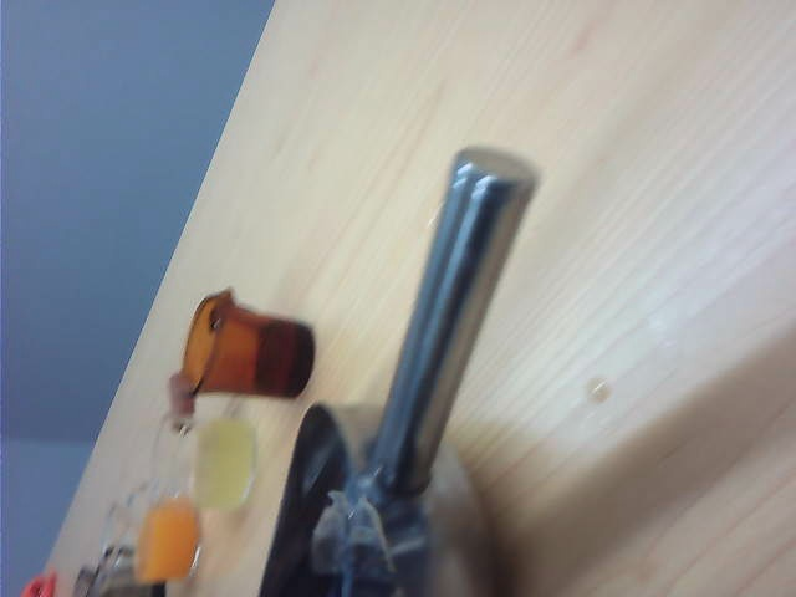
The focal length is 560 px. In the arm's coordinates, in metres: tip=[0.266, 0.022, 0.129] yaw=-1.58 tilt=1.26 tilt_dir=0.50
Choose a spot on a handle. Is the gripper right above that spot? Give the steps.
Handle: at (490, 189)
Where the gripper would land: (697, 539)
Gap right in the image ≈ 0.021 m (as if seen from straight overhead; perspective puts the point's pixel left of the landing spot)
Gap up in the image ≈ 0.060 m
Image right, in the arm's axes = (cos(yaw), sin(yaw)) = (cos(-1.58), sin(-1.58)) = (-0.009, -1.000)
Image up, in the arm's axes = (-sin(yaw), cos(yaw)) = (1.000, -0.009)
Move = gap right × image right + gap up × image up = 0.021 × (-0.009, -1.000) + 0.060 × (1.000, -0.009) = (0.060, -0.022) m
Goal = tip + move = (0.266, 0.022) + (0.060, -0.022) = (0.326, 0.000) m
Distance to move = √(0.060² + (-0.022)²) = 0.064 m
Lined up (within 0.02 m)? 0.064 ≥ 0.02, so no
